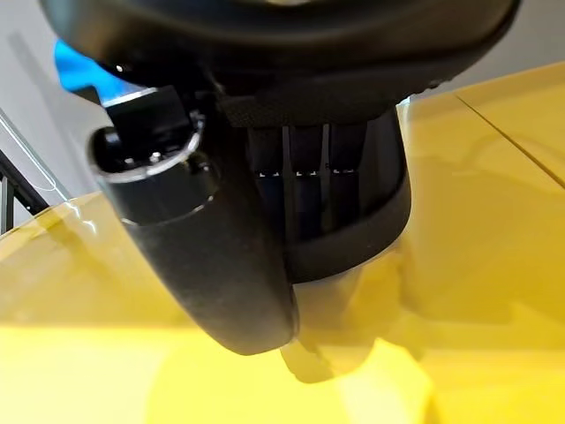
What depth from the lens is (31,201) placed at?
0.676m

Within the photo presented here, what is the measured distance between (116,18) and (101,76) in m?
0.017

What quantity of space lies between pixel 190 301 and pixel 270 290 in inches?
0.80

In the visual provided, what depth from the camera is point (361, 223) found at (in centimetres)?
10.5

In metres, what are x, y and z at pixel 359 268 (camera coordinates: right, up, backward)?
(0.040, -0.025, -0.138)

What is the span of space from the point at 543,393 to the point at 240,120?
12.5 cm

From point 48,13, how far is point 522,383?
0.513 ft

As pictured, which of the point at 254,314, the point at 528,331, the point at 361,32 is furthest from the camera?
the point at 528,331

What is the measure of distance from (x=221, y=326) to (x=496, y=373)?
97 millimetres

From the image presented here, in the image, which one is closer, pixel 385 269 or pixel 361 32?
pixel 361 32

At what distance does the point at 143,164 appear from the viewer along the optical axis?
2.15 inches

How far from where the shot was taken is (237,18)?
4.2 cm

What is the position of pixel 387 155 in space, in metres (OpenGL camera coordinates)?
(0.047, 0.028, -0.119)

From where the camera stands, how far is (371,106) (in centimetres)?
6.1

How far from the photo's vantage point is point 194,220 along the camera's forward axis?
0.176 ft

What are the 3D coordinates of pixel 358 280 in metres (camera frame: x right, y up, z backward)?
(0.038, -0.030, -0.133)

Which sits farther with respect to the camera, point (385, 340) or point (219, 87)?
point (385, 340)

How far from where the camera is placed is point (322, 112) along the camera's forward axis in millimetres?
63

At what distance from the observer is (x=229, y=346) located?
0.264 feet

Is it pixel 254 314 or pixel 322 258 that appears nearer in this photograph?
pixel 254 314

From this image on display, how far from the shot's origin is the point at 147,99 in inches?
1.97

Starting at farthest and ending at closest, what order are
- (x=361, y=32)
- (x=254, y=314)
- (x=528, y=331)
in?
(x=528, y=331) > (x=254, y=314) > (x=361, y=32)

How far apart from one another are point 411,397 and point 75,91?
134 mm
